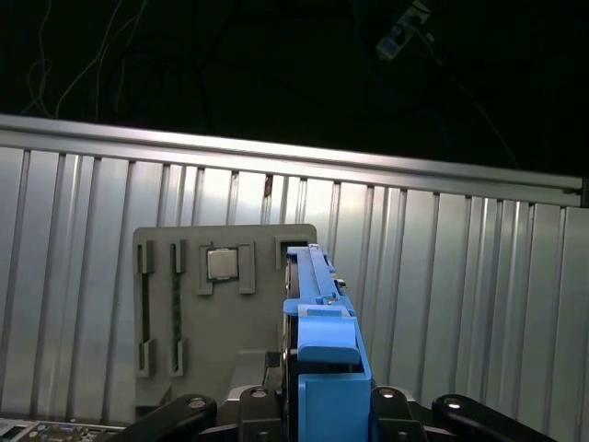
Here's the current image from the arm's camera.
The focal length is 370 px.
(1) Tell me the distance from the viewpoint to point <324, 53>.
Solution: Approximately 1285 mm
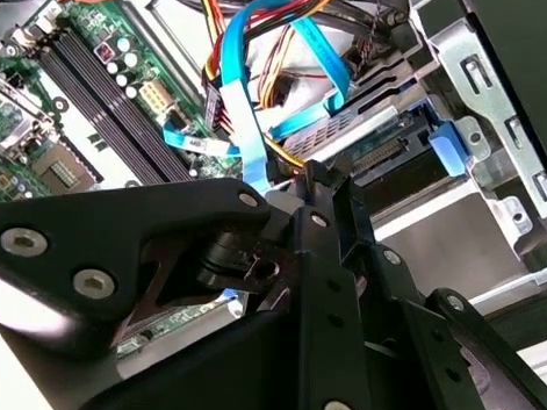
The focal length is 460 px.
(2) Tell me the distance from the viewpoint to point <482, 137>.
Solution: Approximately 153 mm
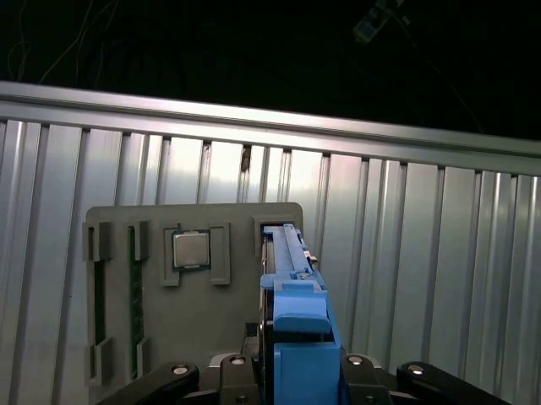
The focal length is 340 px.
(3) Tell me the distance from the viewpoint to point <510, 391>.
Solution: Approximately 340 mm
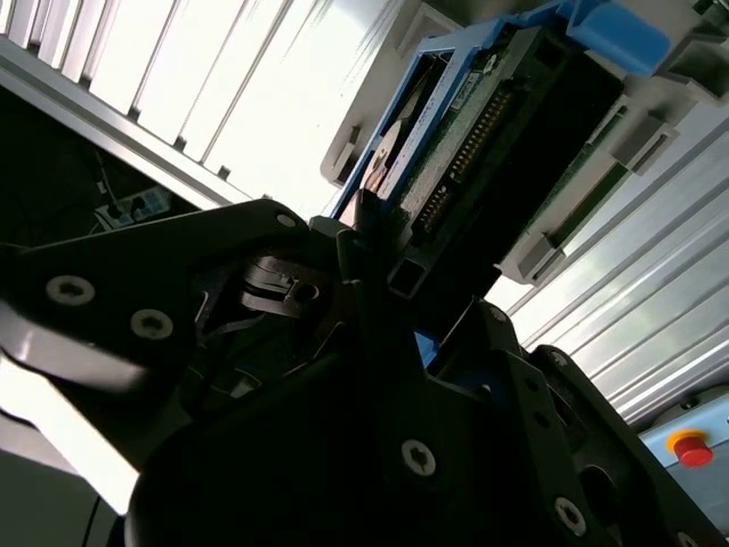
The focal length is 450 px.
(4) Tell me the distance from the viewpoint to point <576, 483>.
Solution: Approximately 79 mm
